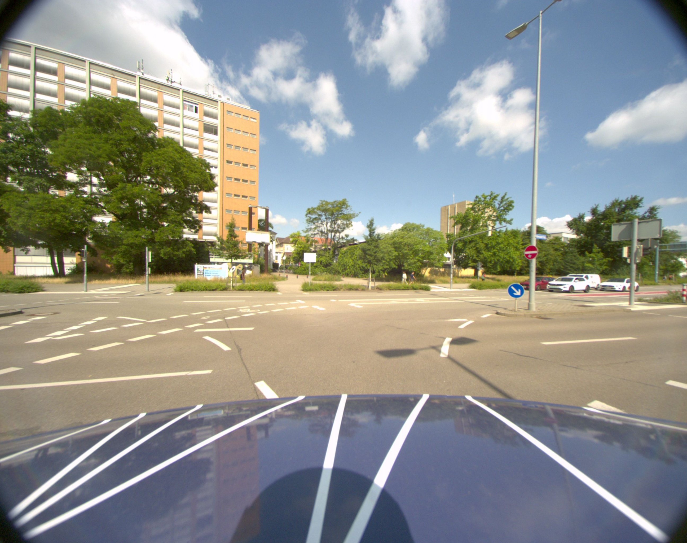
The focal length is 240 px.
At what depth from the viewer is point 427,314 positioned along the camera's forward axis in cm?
966

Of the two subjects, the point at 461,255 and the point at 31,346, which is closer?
the point at 31,346

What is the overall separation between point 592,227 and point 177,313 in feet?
264

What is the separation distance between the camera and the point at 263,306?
484 inches

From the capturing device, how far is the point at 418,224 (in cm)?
3119

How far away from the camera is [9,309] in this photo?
1066cm

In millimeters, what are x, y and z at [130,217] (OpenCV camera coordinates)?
(-24656, -6510, 27699)

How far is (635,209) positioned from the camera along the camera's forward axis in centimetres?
5087

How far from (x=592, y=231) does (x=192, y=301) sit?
7823 cm

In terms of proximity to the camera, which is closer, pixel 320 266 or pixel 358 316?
pixel 358 316

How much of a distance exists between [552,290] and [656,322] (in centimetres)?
1724

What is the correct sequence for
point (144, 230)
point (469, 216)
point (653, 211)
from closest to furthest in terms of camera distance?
point (144, 230) < point (469, 216) < point (653, 211)

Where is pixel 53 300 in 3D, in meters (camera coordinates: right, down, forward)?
(-16.59, 1.52, 13.75)

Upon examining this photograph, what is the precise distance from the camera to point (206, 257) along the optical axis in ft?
113

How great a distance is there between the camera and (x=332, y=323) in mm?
8174

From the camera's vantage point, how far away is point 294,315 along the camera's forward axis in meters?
9.61

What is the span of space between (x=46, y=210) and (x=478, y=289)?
131 ft

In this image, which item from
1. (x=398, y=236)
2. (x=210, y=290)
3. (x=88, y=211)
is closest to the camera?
(x=210, y=290)

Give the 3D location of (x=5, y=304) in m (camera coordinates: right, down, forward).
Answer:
(-17.24, 1.52, 12.26)

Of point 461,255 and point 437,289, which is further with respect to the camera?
point 461,255

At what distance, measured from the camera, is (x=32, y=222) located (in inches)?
761

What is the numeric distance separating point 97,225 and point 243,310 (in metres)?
22.6

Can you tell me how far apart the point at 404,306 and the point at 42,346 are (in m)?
11.9
